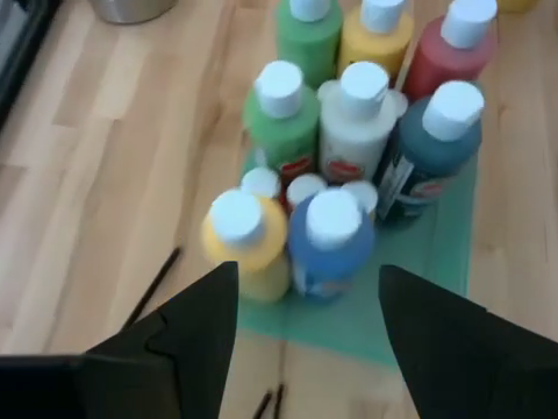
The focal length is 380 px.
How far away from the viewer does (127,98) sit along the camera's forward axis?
1.395 feet

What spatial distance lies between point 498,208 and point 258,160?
237 mm

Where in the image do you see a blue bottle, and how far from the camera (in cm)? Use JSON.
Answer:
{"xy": [331, 238], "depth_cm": 18.6}

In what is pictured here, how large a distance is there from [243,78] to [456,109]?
0.274 metres

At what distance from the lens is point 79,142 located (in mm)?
407

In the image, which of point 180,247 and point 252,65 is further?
point 252,65

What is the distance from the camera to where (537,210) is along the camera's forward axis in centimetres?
35.1

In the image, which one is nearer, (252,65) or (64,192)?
(64,192)

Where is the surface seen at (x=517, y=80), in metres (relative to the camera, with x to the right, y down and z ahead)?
(0.255, -0.137, 0.403)

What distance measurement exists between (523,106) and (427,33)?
0.202m

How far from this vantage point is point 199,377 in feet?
0.232

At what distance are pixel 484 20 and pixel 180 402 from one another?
262 mm

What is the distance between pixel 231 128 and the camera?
40.3 centimetres

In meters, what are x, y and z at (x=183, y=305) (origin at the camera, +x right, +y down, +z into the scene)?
(-0.020, 0.020, 0.077)

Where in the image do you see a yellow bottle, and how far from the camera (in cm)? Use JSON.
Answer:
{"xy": [247, 238], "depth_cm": 19.4}

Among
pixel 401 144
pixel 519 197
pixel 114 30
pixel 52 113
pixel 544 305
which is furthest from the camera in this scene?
pixel 114 30

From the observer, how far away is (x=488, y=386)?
0.198 feet

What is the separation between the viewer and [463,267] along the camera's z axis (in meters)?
0.337

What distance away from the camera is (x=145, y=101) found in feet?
1.384
